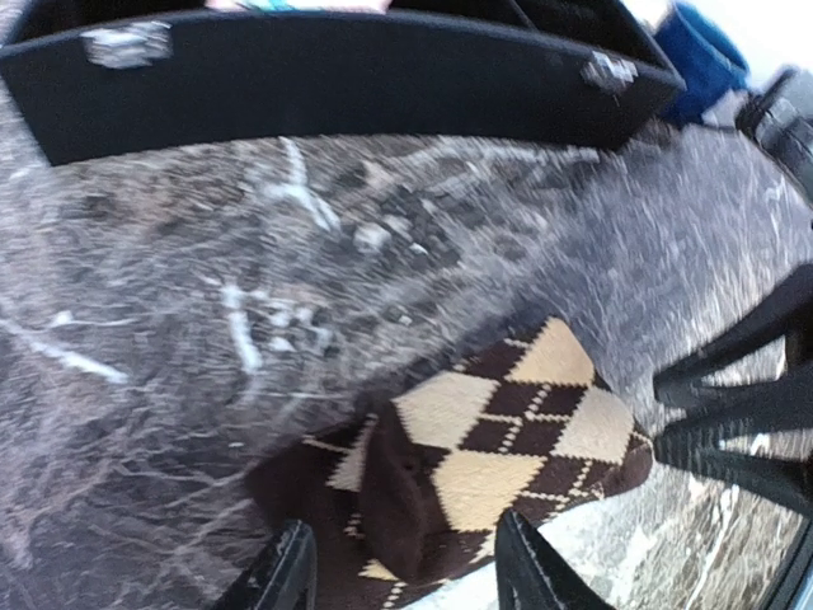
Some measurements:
I want to know the distance between the gripper fingertips and the black case seen at (543, 70). Use inches. Return JSON.
Answer: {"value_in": 8.1}
